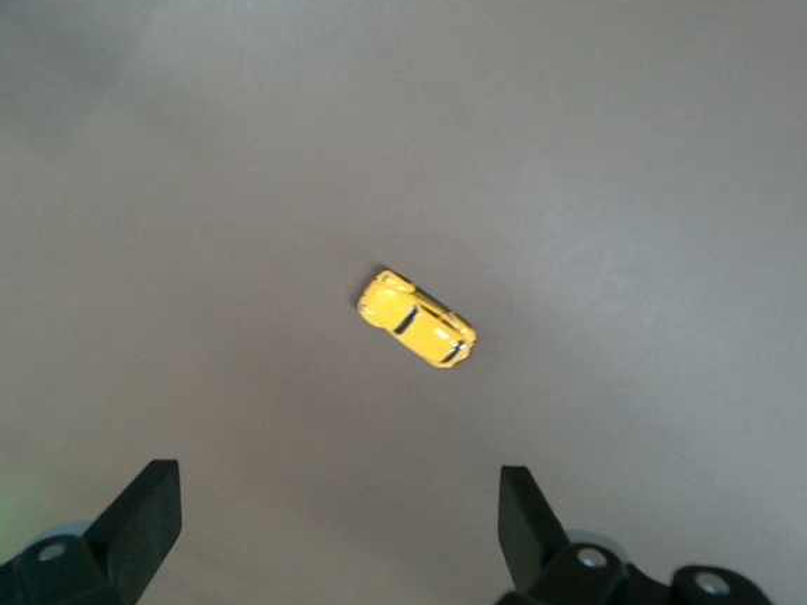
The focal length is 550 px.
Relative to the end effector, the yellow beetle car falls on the right.
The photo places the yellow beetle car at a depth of 45.3 cm.
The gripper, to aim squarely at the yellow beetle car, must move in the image up.
